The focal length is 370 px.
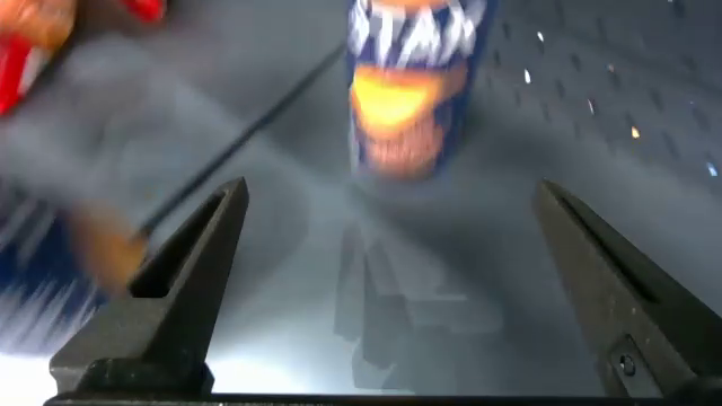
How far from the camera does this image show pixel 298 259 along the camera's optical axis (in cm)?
22.8

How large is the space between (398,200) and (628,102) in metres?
0.16

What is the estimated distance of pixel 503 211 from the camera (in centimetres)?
23.4

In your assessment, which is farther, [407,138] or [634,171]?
[634,171]

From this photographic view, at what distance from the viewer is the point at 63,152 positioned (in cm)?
27.7

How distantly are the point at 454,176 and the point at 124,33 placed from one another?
31.6cm

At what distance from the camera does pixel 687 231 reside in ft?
0.74

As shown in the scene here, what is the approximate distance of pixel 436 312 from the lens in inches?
8.25

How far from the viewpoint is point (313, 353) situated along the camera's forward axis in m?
0.20

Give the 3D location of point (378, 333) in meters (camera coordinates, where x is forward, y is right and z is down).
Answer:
(0.206, 0.010, 0.072)

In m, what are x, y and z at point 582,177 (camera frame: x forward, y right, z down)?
(0.243, 0.145, -0.016)

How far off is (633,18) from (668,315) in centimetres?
19.5

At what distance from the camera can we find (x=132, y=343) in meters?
0.07

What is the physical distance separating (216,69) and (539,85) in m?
0.25

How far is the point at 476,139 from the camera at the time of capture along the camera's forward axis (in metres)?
0.26

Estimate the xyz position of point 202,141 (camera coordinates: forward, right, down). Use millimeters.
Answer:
(275, -116, -45)

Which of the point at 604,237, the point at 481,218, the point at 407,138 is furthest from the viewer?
the point at 481,218

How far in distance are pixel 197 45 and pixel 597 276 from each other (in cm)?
33.9

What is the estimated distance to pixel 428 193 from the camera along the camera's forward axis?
9.56 inches

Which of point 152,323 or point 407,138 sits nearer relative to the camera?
point 152,323

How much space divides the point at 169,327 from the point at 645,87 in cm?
27.0

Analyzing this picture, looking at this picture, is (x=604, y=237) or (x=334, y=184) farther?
(x=334, y=184)

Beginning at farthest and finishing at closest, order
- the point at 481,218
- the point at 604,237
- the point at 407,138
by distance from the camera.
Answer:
1. the point at 481,218
2. the point at 407,138
3. the point at 604,237
